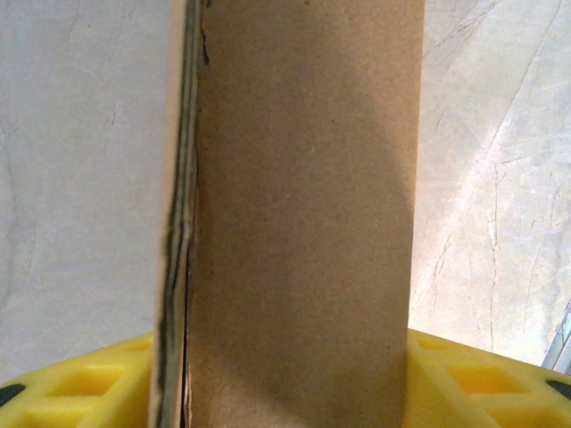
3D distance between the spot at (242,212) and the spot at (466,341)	22.8 cm
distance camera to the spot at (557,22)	22.9 cm
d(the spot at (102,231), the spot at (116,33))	13.3 cm
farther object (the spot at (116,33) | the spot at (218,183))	the spot at (116,33)
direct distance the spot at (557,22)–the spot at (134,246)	31.8 cm
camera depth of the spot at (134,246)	23.5 cm
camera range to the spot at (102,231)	23.5 cm
